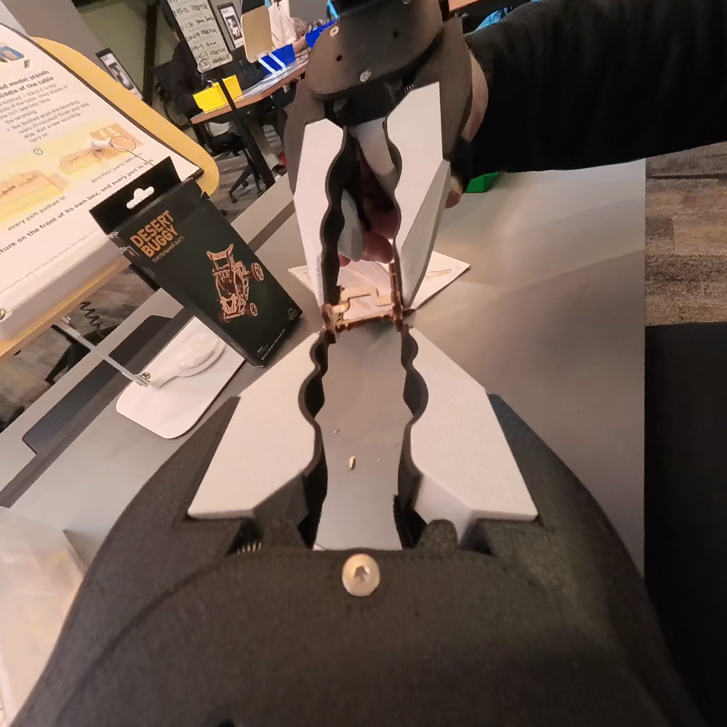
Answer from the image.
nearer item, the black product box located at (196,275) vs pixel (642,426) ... pixel (642,426)
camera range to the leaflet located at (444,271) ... 14.7 inches
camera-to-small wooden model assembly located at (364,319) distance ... 5.4 inches
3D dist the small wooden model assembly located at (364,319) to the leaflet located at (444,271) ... 10.7 inches
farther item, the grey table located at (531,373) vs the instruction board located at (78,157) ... the instruction board
